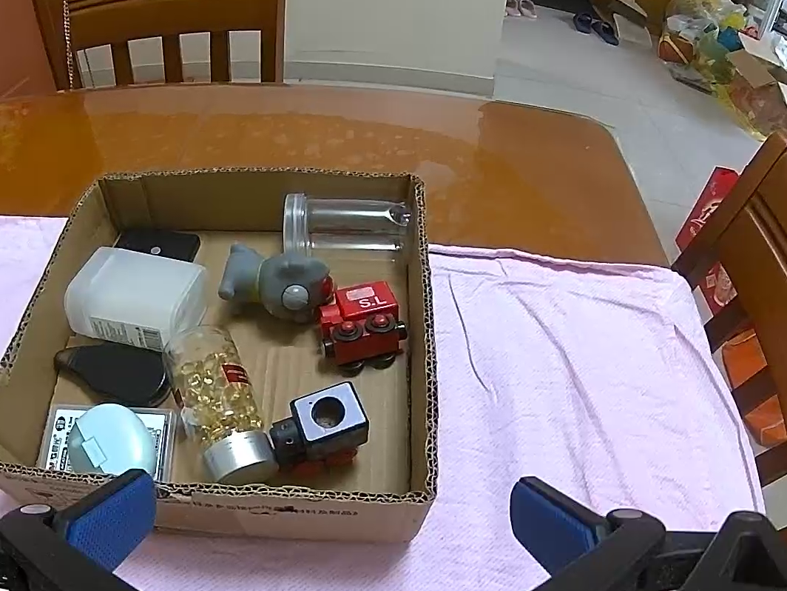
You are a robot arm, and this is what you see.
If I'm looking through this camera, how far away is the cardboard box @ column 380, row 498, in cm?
24.4
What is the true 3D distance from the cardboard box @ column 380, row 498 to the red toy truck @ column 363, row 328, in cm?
12.3
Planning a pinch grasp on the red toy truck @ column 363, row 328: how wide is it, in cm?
4.9
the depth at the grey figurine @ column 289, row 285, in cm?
34.3
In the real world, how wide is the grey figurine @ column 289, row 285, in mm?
39
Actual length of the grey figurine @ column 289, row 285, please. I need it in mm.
72
